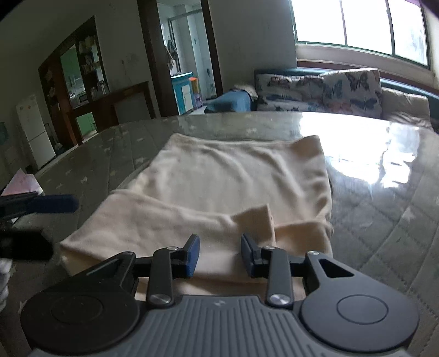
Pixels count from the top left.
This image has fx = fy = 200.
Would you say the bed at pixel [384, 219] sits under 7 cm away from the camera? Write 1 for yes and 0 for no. 0
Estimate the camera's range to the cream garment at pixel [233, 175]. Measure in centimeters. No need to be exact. ~27 cm
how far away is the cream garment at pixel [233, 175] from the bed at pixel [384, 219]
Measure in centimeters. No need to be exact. ~20 cm
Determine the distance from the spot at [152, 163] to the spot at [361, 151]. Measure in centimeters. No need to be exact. ~35 cm
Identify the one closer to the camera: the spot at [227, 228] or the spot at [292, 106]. the spot at [227, 228]
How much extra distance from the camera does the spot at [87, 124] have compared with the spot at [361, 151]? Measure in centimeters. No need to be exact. ~332 cm
